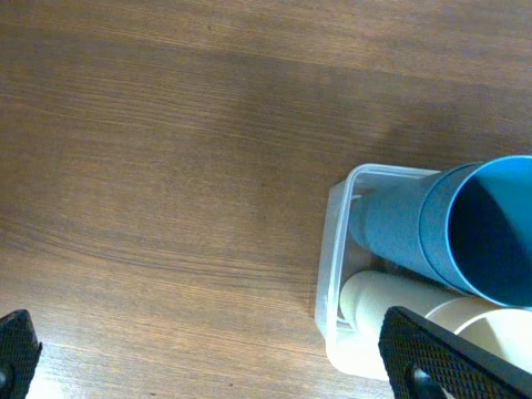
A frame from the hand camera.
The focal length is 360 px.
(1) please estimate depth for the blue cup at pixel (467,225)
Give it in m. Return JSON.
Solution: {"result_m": 0.298}
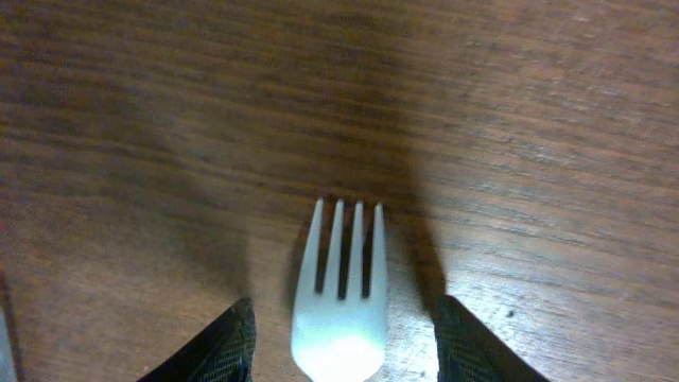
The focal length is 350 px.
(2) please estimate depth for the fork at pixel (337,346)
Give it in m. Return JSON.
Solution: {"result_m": 0.093}
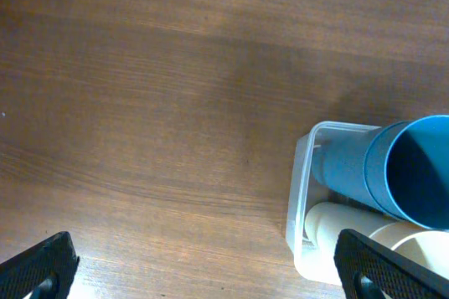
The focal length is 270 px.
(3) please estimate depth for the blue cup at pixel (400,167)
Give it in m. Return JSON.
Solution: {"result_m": 0.298}
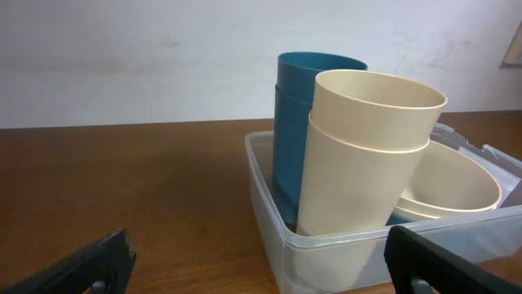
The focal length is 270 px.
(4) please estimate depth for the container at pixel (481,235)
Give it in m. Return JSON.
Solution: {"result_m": 0.258}
